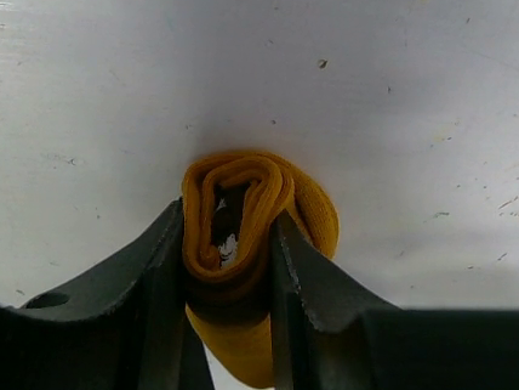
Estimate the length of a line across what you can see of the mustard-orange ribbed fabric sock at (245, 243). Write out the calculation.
Actual size ≈ 6.0 cm
Edge pixels: (201, 338), (284, 160)
Size in pixels = sqrt((284 - 201)^2 + (338 - 160)^2) = 196 px
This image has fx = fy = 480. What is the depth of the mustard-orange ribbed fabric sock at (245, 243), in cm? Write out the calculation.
Distance = focal length * actual size / size in pixels = 480 * 6.0 / 196 = 14.7 cm
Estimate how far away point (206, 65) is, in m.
0.12
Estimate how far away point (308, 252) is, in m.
0.10
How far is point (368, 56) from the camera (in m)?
0.13
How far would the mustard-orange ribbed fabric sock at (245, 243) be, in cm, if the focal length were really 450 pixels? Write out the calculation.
Distance = focal length * actual size / size in pixels = 450 * 6.0 / 196 = 13.8 cm
